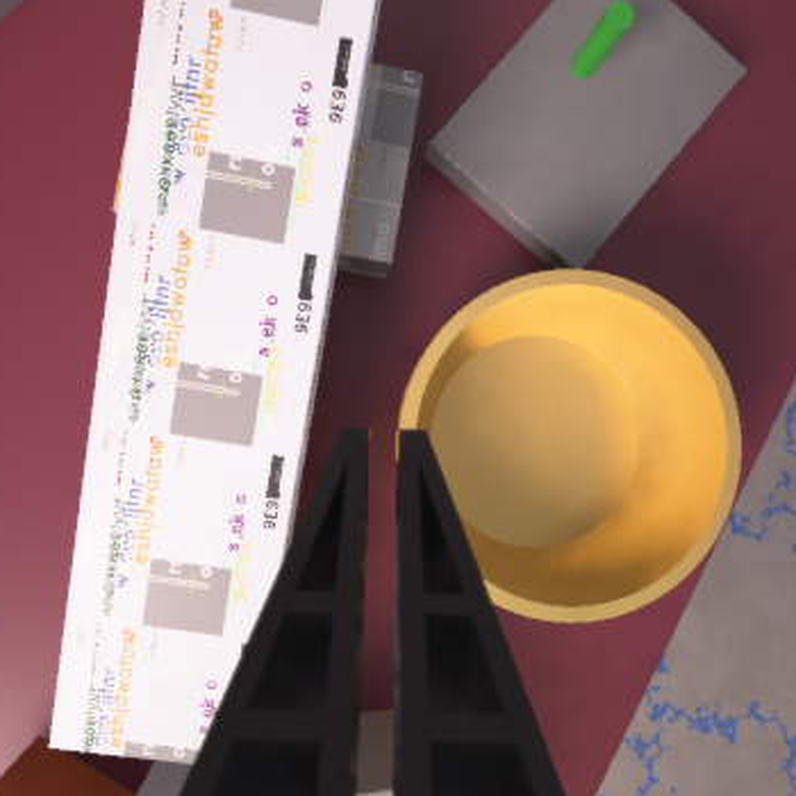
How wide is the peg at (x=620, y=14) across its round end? about 0.9cm
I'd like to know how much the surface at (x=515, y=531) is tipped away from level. about 1°
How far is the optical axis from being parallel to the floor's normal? about 6°
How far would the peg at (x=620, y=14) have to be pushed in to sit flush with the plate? about 3.2cm
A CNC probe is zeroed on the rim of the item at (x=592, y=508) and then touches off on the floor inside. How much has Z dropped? about 4.0cm
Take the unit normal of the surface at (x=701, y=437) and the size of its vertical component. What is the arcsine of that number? about 6°
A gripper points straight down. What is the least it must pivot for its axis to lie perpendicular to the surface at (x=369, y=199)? about 0°
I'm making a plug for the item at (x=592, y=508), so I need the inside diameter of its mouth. about 9.5cm
